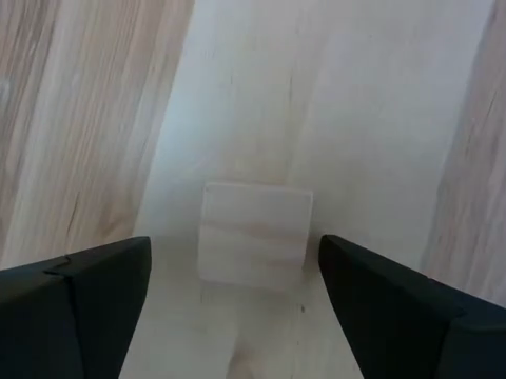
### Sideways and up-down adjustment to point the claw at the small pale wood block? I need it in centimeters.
Right by 0.6 cm, up by 1.2 cm.

